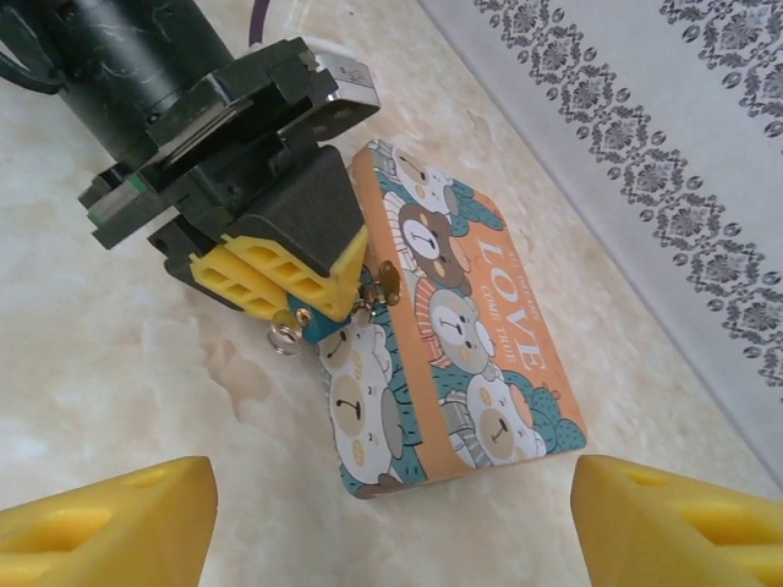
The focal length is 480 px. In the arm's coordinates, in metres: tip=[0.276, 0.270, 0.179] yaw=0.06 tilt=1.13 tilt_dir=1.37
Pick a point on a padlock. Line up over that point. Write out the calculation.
Padlock: at (322, 322)
Going straight down, the gripper lands at: (219, 567)
Offset right in the image ≈ 0.010 m
Offset up in the image ≈ 0.084 m
Image right, in the arm's axes = (cos(yaw), sin(yaw)) = (cos(0.06), sin(0.06)) = (0.998, 0.060)
Image up, in the arm's axes = (-sin(yaw), cos(yaw)) = (-0.060, 0.998)
Move = offset right * image right + offset up * image up = 0.010 * (0.998, 0.060) + 0.084 * (-0.060, 0.998) = (0.005, 0.084) m
New position = tip + move = (0.276, 0.270) + (0.005, 0.084) = (0.281, 0.354) m
Length of the move = sqrt(0.005^2 + 0.084^2) = 0.084 m
Lined up before the move (within 0.02 m)? 0.084 >= 0.02, so no
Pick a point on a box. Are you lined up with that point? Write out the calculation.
Box: at (466, 354)
Going straight down, the gripper lands at: (219, 567)
Offset right in the image ≈ 0.079 m
Offset up in the image ≈ 0.083 m
Image right, in the arm's axes = (cos(yaw), sin(yaw)) = (cos(0.06), sin(0.06)) = (0.998, 0.060)
Image up, in the arm's axes = (-sin(yaw), cos(yaw)) = (-0.060, 0.998)
Move = offset right * image right + offset up * image up = 0.079 * (0.998, 0.060) + 0.083 * (-0.060, 0.998) = (0.074, 0.088) m
New position = tip + move = (0.276, 0.270) + (0.074, 0.088) = (0.350, 0.358) m
Length of the move = sqrt(0.074^2 + 0.088^2) = 0.115 m
Lined up (within 0.02 m)? 0.115 >= 0.02, so no
